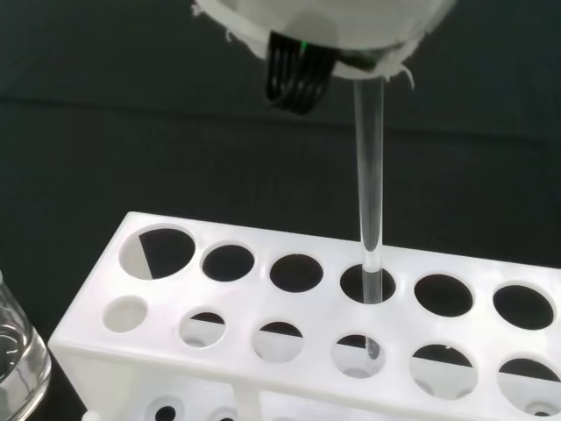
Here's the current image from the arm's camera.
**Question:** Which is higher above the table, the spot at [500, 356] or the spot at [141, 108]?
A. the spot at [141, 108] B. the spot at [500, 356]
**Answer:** B.

